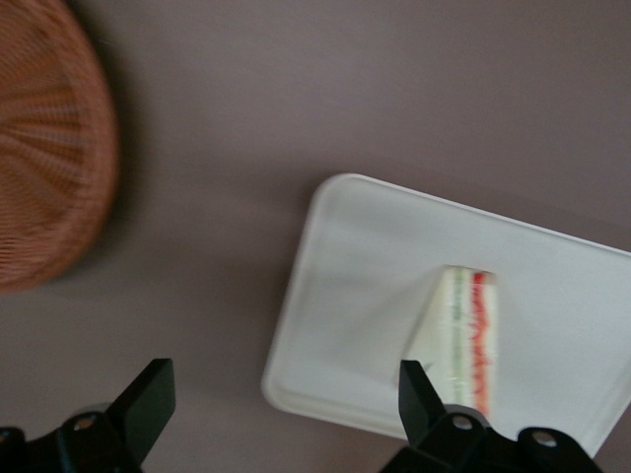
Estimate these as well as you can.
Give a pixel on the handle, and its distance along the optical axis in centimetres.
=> not in the image
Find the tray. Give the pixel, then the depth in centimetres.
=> [365, 255], 36.5 centimetres
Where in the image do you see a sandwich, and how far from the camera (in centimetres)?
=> [464, 334], 32.6 centimetres
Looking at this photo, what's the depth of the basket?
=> 32.9 centimetres
